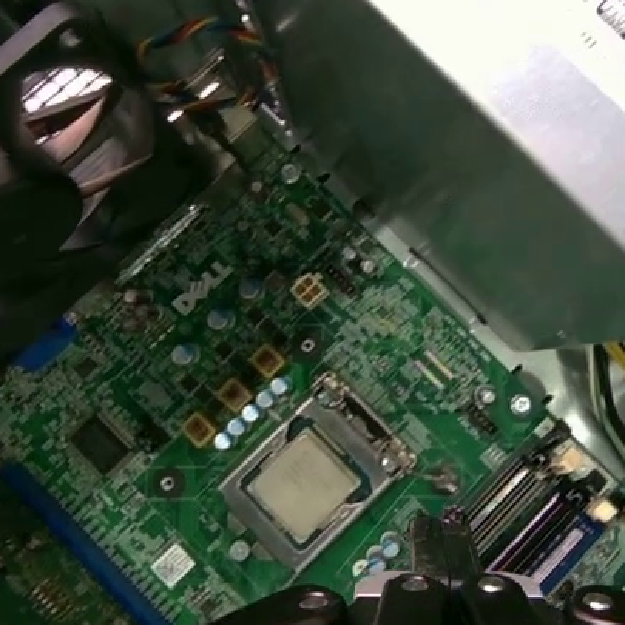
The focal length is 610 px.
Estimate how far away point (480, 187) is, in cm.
14.1
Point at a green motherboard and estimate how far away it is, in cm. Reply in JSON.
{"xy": [252, 412], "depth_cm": 23.2}
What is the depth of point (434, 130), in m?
0.14
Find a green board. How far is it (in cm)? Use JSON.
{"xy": [182, 327], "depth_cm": 24.3}
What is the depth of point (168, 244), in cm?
24.6
